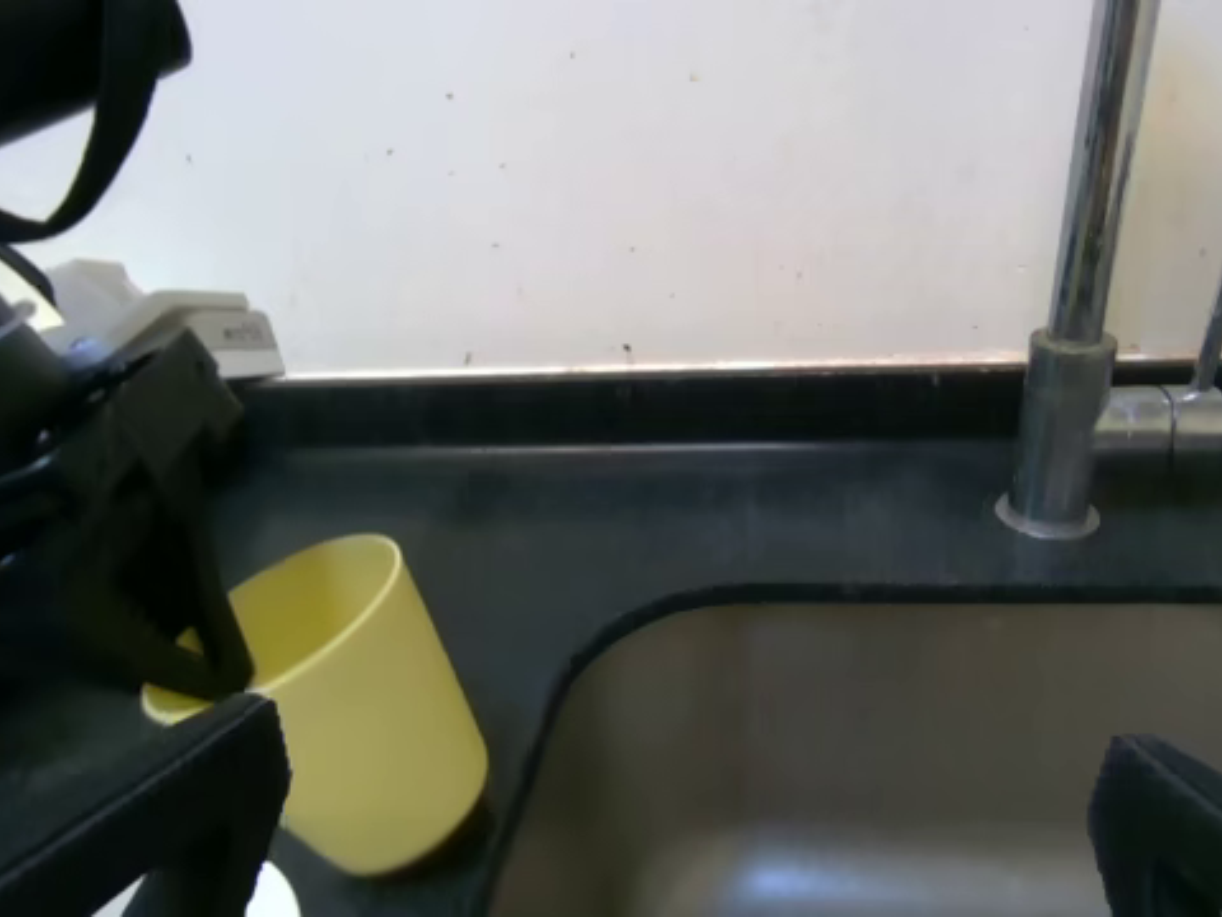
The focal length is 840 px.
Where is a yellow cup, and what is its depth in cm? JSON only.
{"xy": [383, 739], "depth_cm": 23.6}
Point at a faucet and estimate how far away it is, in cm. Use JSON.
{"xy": [1085, 419], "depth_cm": 37.5}
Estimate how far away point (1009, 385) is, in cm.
47.8
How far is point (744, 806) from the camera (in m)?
0.42
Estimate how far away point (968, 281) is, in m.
0.47
